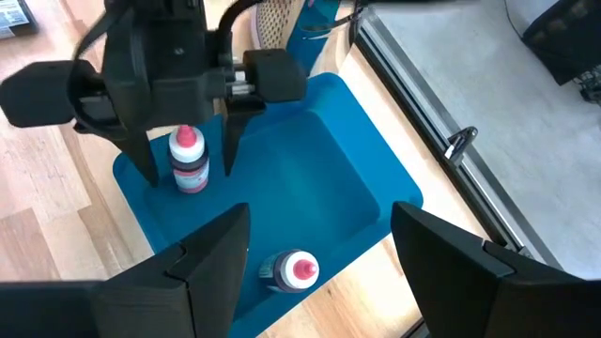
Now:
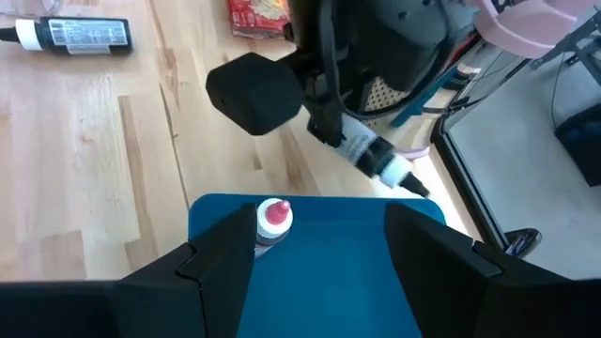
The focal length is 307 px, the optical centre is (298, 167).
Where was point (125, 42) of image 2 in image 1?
[25, 20]
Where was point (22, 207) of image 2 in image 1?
out of view
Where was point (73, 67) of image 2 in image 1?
out of view
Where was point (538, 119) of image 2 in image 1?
[504, 28]
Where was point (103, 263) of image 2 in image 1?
[60, 231]
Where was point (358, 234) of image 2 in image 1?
[302, 162]
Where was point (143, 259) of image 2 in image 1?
[98, 221]
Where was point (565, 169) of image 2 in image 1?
[535, 73]
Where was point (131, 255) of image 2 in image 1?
[87, 221]
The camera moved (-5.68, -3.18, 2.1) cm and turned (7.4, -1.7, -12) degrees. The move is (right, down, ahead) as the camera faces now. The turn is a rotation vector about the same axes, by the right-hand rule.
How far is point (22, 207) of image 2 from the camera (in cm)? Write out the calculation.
Match in image 1: out of view, so can't triangulate
Depth ~ 25.3 cm
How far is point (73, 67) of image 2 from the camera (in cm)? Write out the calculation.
Match in image 1: out of view, so can't triangulate
Depth ~ 31.6 cm
